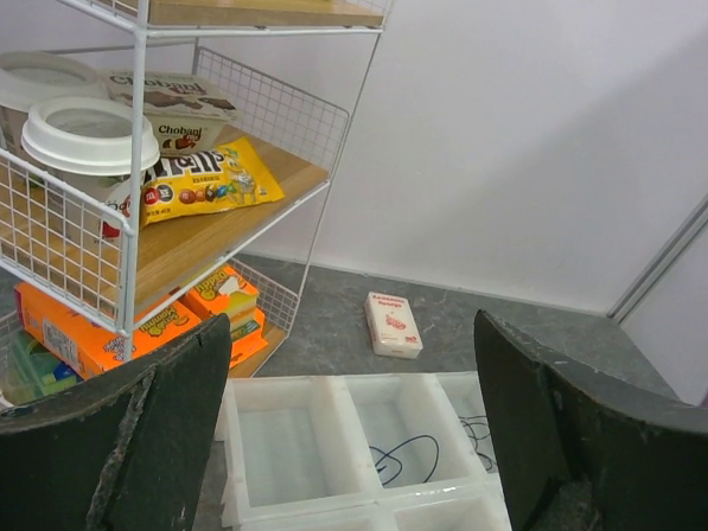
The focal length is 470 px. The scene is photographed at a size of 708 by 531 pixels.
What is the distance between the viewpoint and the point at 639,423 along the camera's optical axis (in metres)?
0.06

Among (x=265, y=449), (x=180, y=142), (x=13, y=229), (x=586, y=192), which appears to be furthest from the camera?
(x=586, y=192)

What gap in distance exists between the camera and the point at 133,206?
22.2 centimetres

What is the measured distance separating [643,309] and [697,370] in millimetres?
165

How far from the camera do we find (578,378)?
9.1cm

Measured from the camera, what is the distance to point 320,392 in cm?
50.3

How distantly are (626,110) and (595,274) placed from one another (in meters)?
0.35

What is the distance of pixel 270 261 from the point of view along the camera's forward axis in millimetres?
770

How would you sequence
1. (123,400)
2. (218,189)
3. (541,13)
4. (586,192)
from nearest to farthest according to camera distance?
(123,400), (218,189), (541,13), (586,192)

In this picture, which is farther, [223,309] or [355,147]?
[355,147]

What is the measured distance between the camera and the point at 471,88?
69.0 centimetres

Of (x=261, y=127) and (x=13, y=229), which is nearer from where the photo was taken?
(x=13, y=229)

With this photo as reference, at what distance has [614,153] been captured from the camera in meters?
0.80

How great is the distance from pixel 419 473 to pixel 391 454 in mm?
37

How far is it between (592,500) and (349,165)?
27.15 inches

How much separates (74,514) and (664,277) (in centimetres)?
112.7

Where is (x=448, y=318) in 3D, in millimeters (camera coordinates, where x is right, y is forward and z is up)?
(165, 805, -91)

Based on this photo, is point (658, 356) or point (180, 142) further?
point (658, 356)

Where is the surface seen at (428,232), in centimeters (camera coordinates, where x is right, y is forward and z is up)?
(13.4, 83.3, 5.8)

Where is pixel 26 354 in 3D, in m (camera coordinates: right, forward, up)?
(-0.297, 0.420, -0.081)

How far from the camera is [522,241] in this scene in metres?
0.88

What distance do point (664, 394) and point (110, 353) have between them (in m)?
0.90

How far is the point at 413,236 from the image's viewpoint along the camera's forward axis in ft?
2.73
